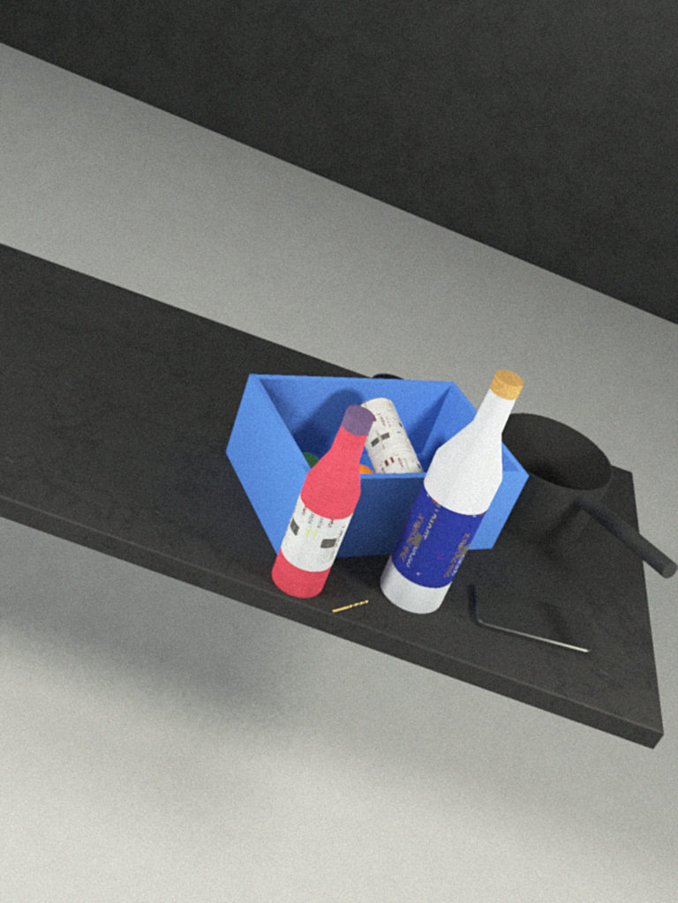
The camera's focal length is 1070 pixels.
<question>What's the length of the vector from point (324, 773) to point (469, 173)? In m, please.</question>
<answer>2.99</answer>
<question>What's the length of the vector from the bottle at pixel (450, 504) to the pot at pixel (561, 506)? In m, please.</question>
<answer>0.29</answer>
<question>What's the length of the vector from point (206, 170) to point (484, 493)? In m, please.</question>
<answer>3.36</answer>
